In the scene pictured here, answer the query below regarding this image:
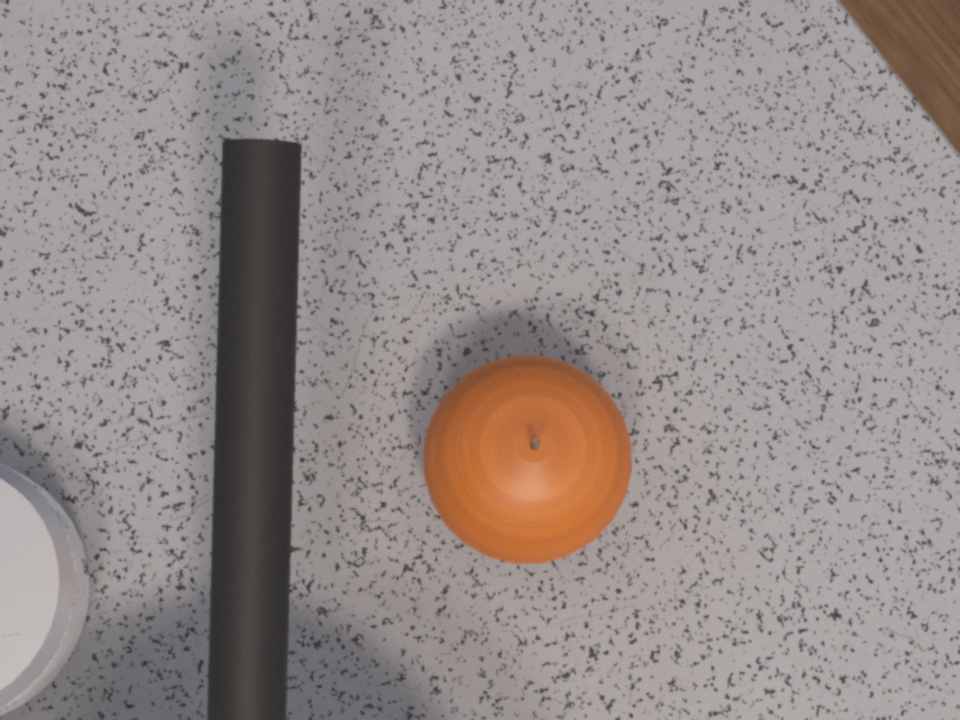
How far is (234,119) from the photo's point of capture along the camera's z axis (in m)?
0.611

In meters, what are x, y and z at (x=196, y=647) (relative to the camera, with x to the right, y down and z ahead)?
(-0.092, 0.094, 0.579)

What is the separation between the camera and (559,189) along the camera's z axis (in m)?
0.611

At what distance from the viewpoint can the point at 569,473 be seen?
53.4 cm

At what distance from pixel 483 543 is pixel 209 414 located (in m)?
0.109

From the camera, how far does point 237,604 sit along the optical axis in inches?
18.94

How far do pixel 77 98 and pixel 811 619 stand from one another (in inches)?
12.01

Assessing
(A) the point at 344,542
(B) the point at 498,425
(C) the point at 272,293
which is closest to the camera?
(C) the point at 272,293

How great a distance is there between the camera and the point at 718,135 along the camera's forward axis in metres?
0.617

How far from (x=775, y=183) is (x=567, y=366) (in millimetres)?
115

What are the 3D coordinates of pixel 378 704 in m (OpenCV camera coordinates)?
(-0.033, 0.112, 0.578)

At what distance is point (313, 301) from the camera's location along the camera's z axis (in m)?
0.601

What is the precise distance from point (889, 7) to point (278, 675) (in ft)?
3.175

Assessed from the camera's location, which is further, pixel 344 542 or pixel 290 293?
pixel 344 542

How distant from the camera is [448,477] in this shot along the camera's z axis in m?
0.542

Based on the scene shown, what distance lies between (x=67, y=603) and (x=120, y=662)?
0.127ft

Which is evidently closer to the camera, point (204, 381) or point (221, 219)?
point (221, 219)

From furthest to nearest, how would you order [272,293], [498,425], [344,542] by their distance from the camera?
[344,542] → [498,425] → [272,293]

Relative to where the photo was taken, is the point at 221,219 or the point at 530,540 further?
the point at 530,540

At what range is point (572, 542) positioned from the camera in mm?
546

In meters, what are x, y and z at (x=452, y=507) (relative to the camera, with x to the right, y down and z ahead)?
(-0.008, 0.045, 0.545)

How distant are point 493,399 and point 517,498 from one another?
3.1cm

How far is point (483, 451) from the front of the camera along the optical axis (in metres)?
0.535
